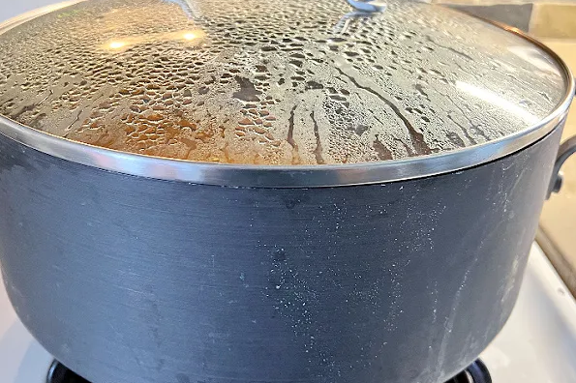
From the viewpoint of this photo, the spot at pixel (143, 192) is 41.2 centimeters away.
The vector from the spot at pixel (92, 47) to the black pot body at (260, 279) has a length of 15.7 centimeters.
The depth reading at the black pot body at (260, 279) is 42.2 centimeters.
